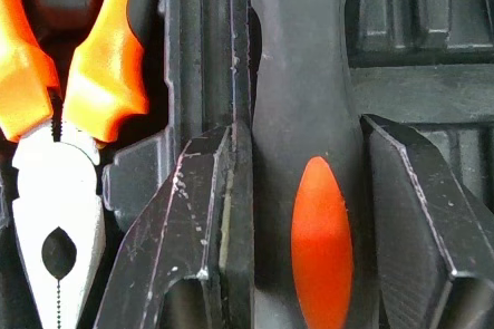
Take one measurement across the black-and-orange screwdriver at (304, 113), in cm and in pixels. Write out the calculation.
True size ~ 2.0 cm
Opposite edges: (254, 114), (356, 113)
Size in the image = sqrt((356 - 254)**2 + (114 - 113)**2) = 102 px
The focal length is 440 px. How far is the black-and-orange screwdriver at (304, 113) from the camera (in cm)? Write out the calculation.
Depth = focal length * true size / size in the image = 440 * 2.0 / 102 = 8.6 cm
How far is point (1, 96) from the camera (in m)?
0.10
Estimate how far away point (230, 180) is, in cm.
7.4
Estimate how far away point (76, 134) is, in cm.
10.6
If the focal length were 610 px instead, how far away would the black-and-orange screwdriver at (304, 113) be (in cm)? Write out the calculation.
Depth = focal length * true size / size in the image = 610 * 2.0 / 102 = 12.0 cm
